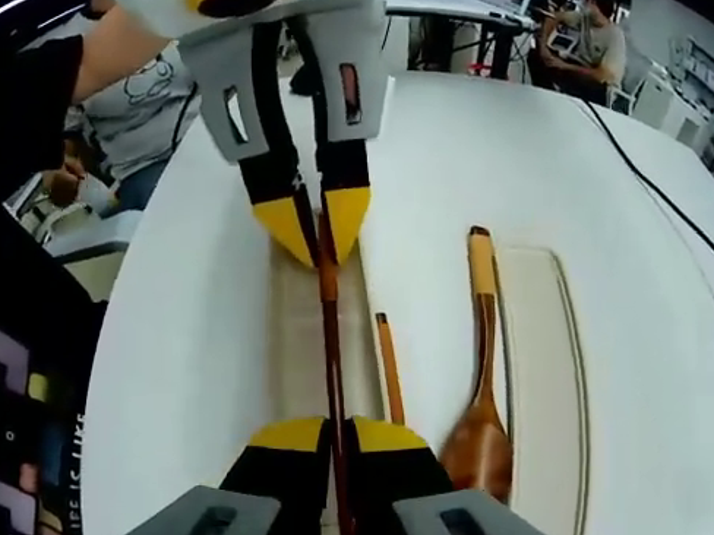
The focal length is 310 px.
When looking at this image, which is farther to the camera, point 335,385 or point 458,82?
point 458,82

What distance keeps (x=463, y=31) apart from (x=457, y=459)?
2.207m

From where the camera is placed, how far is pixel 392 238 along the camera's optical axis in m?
0.198

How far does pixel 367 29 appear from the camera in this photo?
0.094 meters

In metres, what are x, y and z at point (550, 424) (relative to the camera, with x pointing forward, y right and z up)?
(0.128, 0.107, -0.084)

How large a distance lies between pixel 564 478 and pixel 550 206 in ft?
0.667

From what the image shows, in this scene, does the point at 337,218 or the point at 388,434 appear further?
the point at 337,218

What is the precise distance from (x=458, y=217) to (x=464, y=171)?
56mm

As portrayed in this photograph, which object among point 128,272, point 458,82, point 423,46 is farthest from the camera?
point 423,46

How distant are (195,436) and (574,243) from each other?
0.284 metres

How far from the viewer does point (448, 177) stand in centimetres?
23.4

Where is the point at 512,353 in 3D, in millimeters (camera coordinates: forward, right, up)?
(153, 88, -47)

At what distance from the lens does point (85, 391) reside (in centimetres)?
17.6

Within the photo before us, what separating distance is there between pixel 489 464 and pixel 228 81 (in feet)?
0.666

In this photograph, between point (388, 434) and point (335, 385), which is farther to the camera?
point (335, 385)

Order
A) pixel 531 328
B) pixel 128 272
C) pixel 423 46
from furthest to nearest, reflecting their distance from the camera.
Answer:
pixel 423 46 > pixel 128 272 > pixel 531 328

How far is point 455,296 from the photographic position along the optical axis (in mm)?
174

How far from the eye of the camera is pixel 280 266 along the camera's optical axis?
186 mm

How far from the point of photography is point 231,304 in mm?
171

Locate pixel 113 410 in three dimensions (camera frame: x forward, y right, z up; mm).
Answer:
(128, -146, -85)

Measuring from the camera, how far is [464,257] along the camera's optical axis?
18.9 centimetres

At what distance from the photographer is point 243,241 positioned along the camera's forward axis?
0.198 metres

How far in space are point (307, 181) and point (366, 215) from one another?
0.192ft
